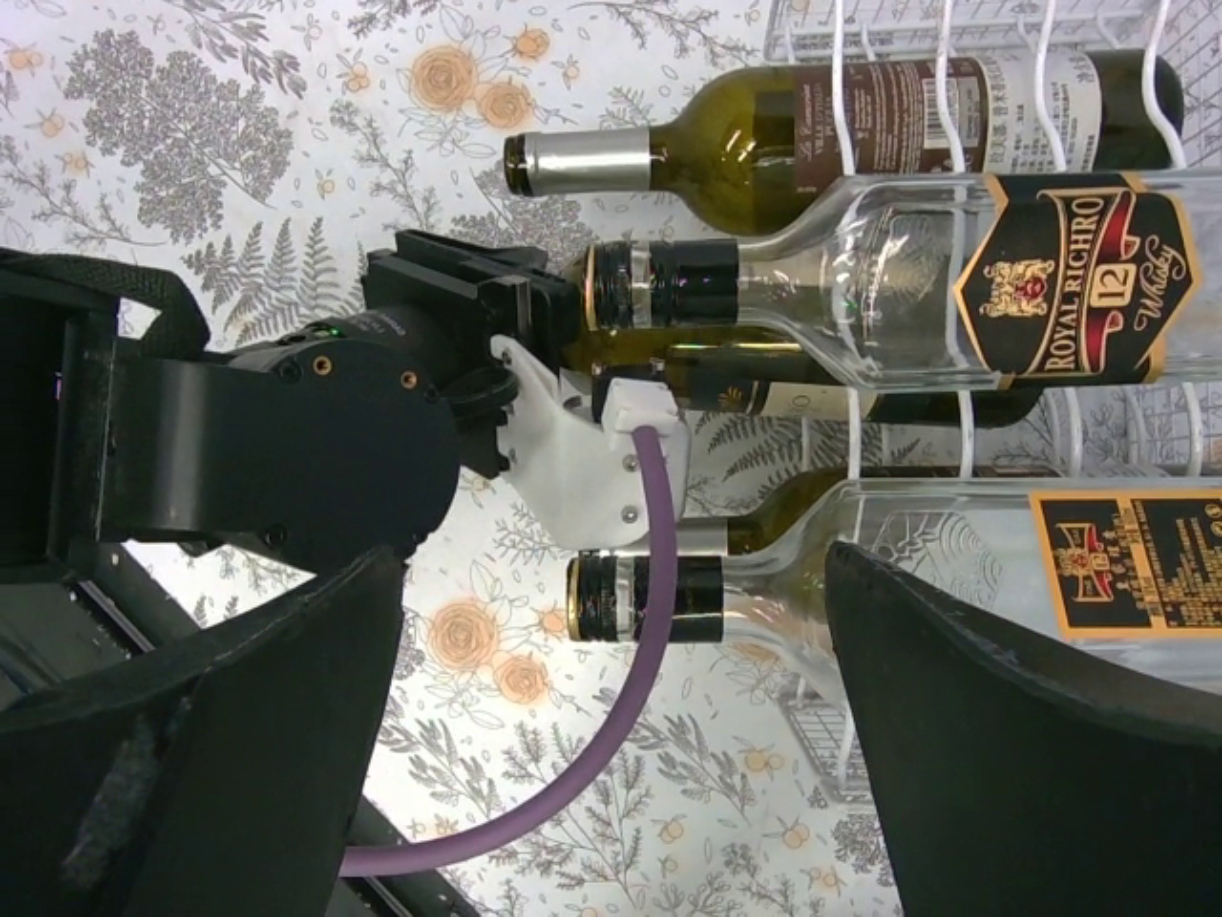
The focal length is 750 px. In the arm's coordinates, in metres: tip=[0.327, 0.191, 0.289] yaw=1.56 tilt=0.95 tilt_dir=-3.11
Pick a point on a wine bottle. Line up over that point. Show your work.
Wine bottle: pixel (919, 281)
Going straight down, the gripper lands at: (633, 547)
Offset right in the image: about 0.085 m
Offset up in the image: about 0.077 m
Image right, in the arm's axes = (cos(yaw), sin(yaw)) = (cos(1.56), sin(1.56)) = (0.011, 1.000)
Image up, in the arm's axes = (-sin(yaw), cos(yaw)) = (-1.000, 0.011)
Move = offset right * image right + offset up * image up = 0.085 * (0.011, 1.000) + 0.077 * (-1.000, 0.011) = (-0.076, 0.086) m
Target = tip + move = (0.327, 0.191) + (-0.076, 0.086) = (0.251, 0.277) m
Length of the move = sqrt((-0.076)^2 + 0.086^2) = 0.115 m
Lined up before moving (within 0.02 m)? 0.115 >= 0.02, so no
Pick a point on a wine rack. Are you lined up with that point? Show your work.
Wine rack: pixel (1169, 434)
Going straight down, the gripper lands at: (633, 547)
Offset right in the image: about 0.287 m
Offset up in the image: about 0.054 m
Image right, in the arm's axes = (cos(yaw), sin(yaw)) = (cos(1.56), sin(1.56)) = (0.011, 1.000)
Image up, in the arm's axes = (-sin(yaw), cos(yaw)) = (-1.000, 0.011)
Move = offset right * image right + offset up * image up = 0.287 * (0.011, 1.000) + 0.054 * (-1.000, 0.011) = (-0.051, 0.288) m
Target = tip + move = (0.327, 0.191) + (-0.051, 0.288) = (0.276, 0.479) m
Length of the move = sqrt((-0.051)^2 + 0.288^2) = 0.292 m
Lined up (within 0.02 m)? 0.292 >= 0.02, so no
